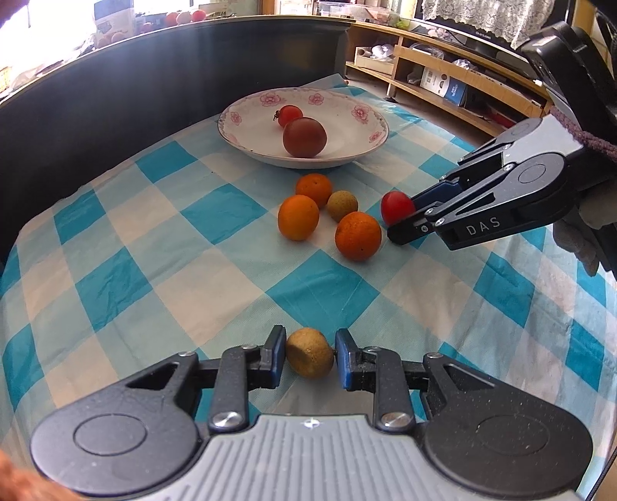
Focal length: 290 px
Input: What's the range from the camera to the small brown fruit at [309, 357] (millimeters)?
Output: Close to 139 mm.
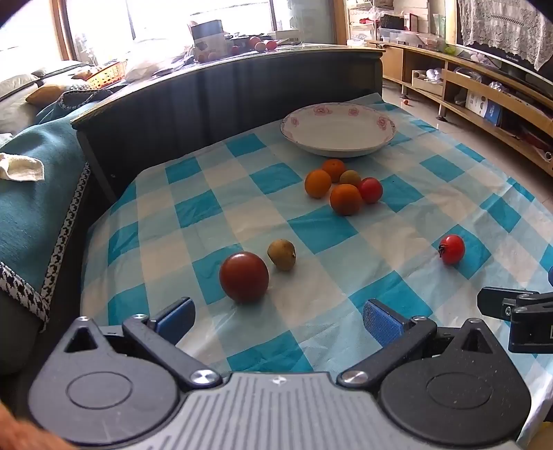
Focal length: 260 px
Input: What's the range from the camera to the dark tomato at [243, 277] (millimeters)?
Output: Close to 200 mm.
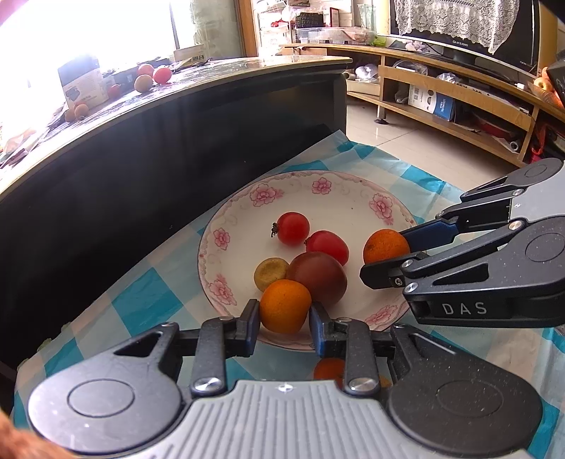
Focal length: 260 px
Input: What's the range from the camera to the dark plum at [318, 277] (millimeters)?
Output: Close to 171 mm.
